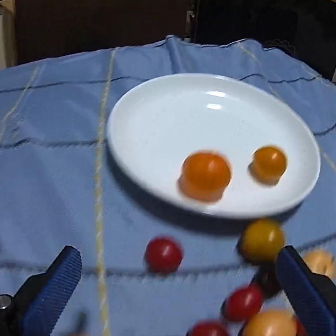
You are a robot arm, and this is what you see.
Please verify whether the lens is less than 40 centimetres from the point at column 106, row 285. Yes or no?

Yes

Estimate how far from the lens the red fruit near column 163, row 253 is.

18.9 centimetres

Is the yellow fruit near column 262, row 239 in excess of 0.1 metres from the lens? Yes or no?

Yes

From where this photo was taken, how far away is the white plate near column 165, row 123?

32.9 centimetres

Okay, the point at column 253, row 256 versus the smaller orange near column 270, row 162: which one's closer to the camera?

The point at column 253, row 256

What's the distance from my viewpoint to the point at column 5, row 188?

24.7 centimetres

